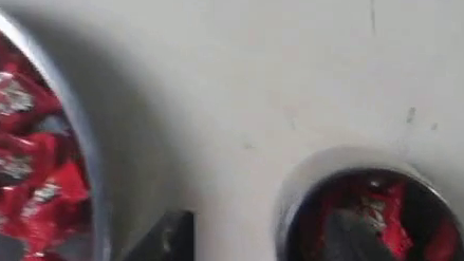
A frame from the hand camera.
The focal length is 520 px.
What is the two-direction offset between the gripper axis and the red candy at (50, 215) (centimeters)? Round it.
Aligning the claw with the red candy at (50, 215) in the gripper frame takes 10 cm left and 6 cm down.
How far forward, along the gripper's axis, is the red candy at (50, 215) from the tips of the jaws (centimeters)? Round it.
In the pointing direction, the distance still to close between the jaws and the red candy at (50, 215) is 11 cm.
